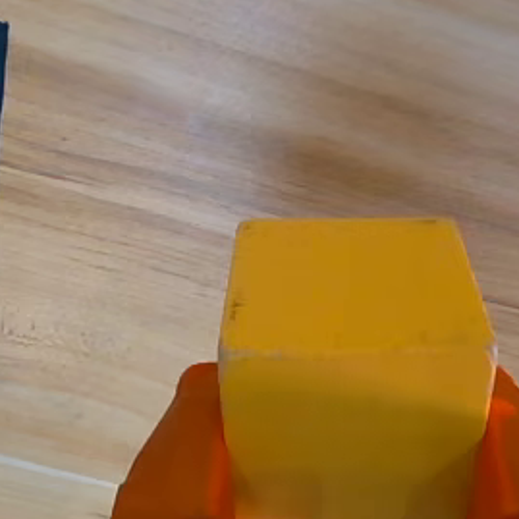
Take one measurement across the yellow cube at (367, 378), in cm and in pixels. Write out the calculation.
True size ≈ 4.0 cm
Edge pixels: (220, 378), (492, 378)
Size in the image = 492 - 220 = 272 px
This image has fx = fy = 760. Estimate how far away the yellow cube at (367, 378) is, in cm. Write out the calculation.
Depth = focal length · true size / size in the image = 760 · 4.0 / 272 = 11.2 cm
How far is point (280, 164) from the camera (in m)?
0.190
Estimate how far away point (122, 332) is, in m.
0.216
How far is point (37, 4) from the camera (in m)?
0.174
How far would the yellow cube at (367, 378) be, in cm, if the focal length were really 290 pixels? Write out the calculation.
Depth = focal length · true size / size in the image = 290 · 4.0 / 272 = 4.3 cm
